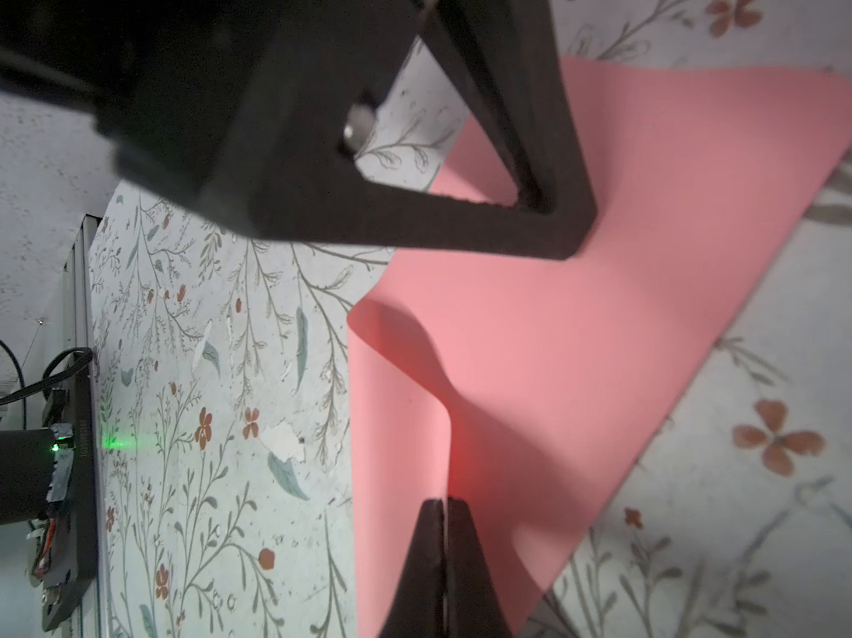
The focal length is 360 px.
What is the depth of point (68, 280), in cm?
43.9
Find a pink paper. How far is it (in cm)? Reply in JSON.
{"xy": [522, 367], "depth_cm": 10.0}
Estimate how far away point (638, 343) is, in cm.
8.6
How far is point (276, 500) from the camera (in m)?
0.150
